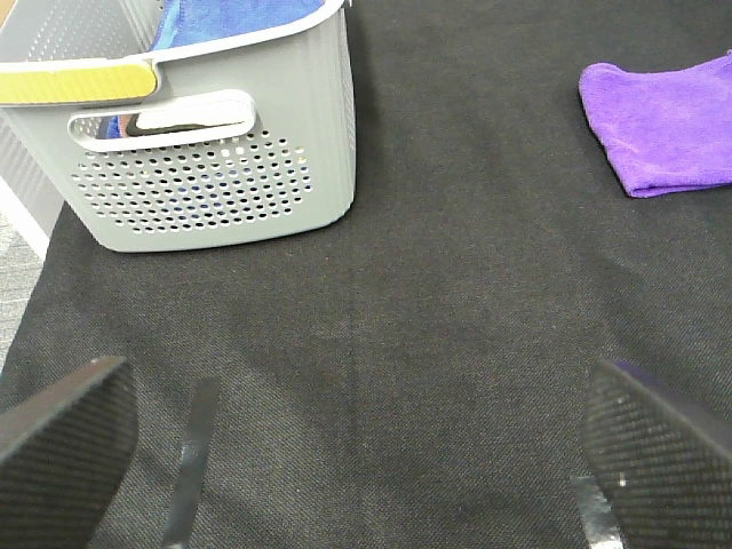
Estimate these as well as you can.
The approach depth from the fingertips to the yellow strip at column 74, row 84 is about 24.0 cm.
The end effector points straight at the yellow strip at column 74, row 84 after shifting 16.2 cm to the left and 4.5 cm up.
